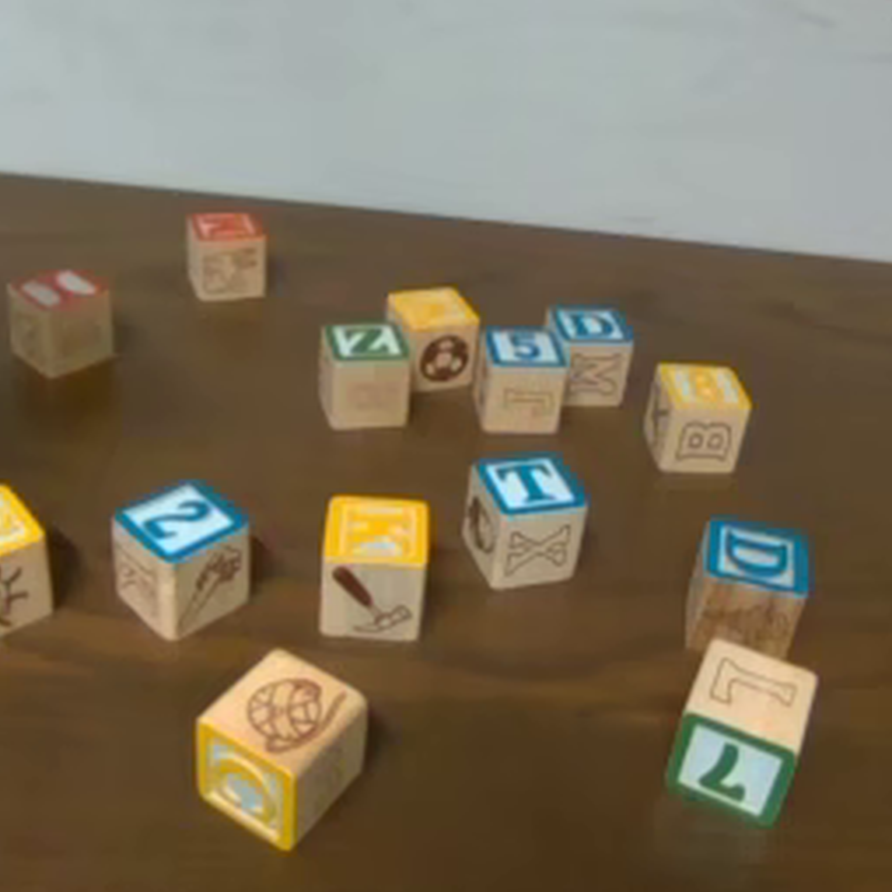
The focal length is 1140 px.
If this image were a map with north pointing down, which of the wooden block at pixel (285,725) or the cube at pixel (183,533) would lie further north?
The wooden block.

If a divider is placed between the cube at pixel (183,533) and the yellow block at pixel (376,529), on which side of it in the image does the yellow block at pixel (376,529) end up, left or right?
Right.

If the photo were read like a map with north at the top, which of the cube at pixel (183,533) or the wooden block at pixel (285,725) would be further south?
The wooden block.

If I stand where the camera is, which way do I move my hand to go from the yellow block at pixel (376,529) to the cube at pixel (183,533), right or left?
Left.

